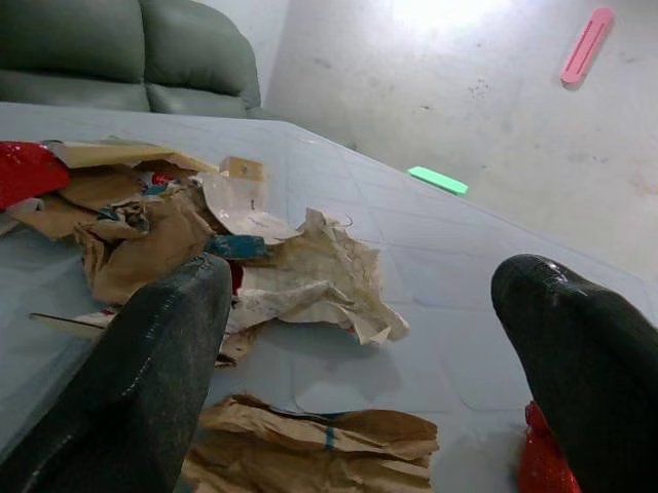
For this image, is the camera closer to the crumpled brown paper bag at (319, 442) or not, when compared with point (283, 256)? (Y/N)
Y
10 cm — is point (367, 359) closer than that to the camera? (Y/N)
N
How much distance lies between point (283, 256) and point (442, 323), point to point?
I'd say 143 mm.
